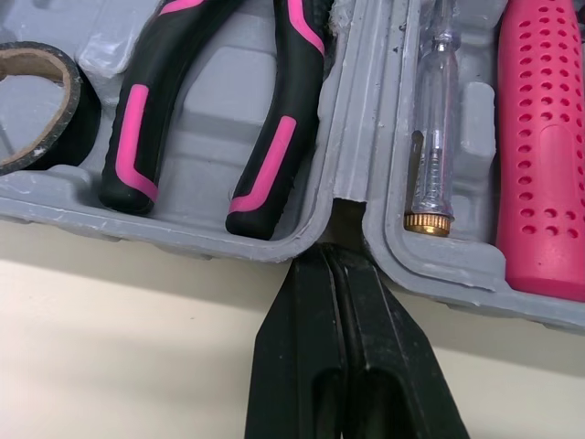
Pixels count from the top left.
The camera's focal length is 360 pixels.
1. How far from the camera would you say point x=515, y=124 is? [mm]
100
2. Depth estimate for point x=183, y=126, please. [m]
0.107
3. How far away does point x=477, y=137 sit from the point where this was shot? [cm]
10.0
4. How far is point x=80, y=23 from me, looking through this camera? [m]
0.113
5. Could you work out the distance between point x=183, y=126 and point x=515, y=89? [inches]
3.9
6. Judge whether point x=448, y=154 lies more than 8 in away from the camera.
No
